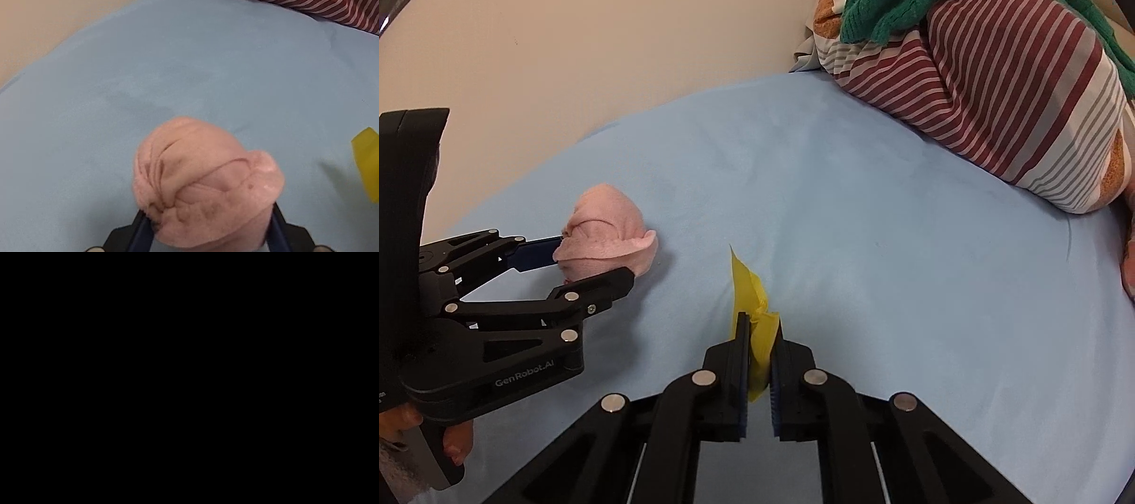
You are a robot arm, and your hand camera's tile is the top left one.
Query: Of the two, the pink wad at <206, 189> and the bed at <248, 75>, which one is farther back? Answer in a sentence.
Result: From the camera's viewpoint, the farther of the pink wad at <206, 189> and the bed at <248, 75> is the bed.
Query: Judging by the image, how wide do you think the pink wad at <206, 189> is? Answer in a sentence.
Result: From the image, the width of the pink wad at <206, 189> is estimated at 6.7 cm.
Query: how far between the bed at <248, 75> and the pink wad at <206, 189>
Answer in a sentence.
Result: distance from the bed at <248, 75> to the pink wad at <206, 189> is roughly 16.5 cm
